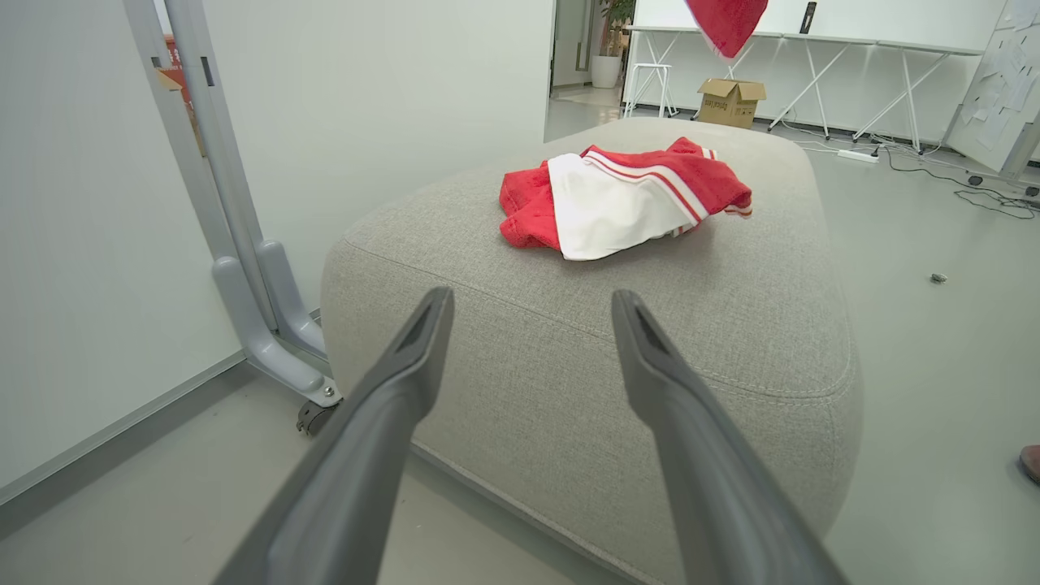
Tip to tip, the cloth @ (604, 200) measures about 20 cm.
The distance from the cloth @ (604, 200) to the cardboard box @ (727, 104) is 304 cm.
In the depth comparison of the cardboard box and the cloth @ (604, 200), the closer one is the cloth.
